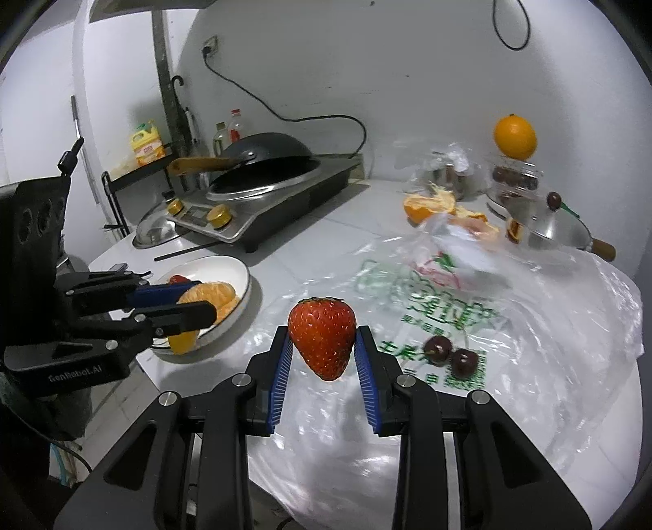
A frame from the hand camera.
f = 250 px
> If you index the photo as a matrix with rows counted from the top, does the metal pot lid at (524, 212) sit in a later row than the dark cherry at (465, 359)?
No.
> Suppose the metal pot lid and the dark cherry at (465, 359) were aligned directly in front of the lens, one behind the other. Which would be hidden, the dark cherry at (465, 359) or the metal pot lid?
The metal pot lid.
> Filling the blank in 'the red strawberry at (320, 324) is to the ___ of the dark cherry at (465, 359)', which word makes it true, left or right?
Left.
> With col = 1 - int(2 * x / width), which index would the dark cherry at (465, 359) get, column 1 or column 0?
Column 0.
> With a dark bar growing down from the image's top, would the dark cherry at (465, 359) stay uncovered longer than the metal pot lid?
Yes.
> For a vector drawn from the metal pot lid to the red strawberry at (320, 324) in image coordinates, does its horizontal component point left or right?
Left.
